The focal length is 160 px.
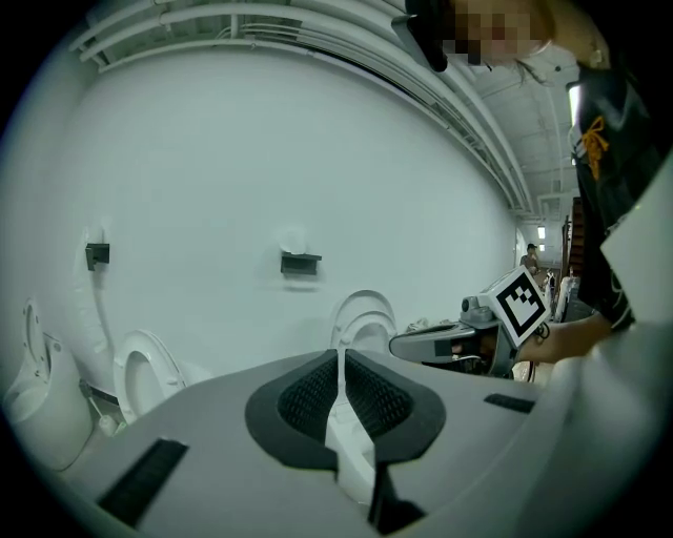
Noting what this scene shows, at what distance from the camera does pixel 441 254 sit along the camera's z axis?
1205 mm

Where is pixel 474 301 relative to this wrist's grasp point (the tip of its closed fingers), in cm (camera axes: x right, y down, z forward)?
(18.5, -0.9, 7.2)

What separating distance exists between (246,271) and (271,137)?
2.280 feet

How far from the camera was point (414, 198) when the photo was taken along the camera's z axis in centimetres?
103.2

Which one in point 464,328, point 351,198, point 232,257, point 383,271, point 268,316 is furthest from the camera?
point 383,271

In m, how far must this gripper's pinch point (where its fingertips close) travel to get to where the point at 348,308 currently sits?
0.605

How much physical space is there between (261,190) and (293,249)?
1.062ft

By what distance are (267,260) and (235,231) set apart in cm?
19.9

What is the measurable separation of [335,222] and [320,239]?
4.99 inches

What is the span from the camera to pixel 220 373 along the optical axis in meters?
0.643

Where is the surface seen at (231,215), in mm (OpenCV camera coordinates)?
(-482, -243, 621)

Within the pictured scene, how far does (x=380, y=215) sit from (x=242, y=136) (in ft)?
2.882

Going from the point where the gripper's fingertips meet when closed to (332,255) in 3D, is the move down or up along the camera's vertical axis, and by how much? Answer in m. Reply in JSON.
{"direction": "up", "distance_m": 0.126}

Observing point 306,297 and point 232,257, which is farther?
point 306,297

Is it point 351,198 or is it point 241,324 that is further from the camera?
point 351,198

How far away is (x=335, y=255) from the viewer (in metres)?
0.838

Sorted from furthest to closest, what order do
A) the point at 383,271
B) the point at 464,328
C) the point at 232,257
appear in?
the point at 383,271, the point at 232,257, the point at 464,328

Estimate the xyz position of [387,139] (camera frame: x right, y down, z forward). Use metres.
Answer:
(0.344, -0.919, 0.905)

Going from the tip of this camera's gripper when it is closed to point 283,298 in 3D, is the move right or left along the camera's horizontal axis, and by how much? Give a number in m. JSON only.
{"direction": "left", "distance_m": 0.279}

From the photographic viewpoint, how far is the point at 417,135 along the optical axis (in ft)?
3.351

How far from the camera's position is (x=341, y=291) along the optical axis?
34.25 inches

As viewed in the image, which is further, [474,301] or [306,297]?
[306,297]

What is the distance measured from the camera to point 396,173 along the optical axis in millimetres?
953

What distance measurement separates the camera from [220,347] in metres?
0.641

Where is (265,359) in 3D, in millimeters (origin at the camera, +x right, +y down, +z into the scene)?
(-388, 483, 737)

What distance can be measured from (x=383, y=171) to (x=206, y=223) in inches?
40.56

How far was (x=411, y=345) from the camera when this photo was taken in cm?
17.4
